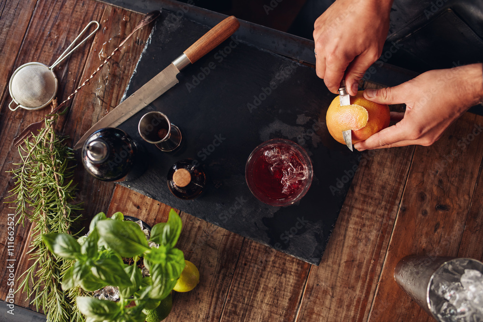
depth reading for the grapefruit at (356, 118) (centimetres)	41
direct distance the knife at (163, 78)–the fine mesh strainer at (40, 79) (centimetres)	20
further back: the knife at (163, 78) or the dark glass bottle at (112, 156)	knife
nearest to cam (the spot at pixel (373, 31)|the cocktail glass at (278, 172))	spot at pixel (373, 31)
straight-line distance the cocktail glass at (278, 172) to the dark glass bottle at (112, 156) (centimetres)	21
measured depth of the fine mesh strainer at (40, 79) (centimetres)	52
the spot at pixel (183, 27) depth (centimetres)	51
